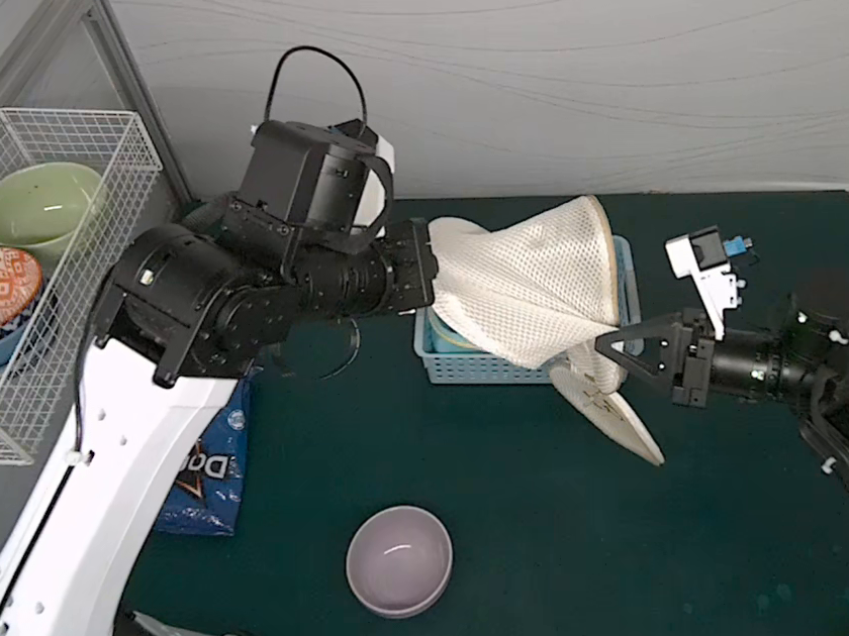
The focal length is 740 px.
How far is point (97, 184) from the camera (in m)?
0.701
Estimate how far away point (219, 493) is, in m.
0.890
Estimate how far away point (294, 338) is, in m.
0.428
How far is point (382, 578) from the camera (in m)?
0.832
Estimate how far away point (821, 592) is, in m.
0.834
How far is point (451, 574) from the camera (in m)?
0.802
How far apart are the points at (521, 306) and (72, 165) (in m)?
0.476
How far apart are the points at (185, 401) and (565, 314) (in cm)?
35.7
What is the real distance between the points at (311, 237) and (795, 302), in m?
0.365
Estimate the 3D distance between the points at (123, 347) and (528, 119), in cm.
83.8
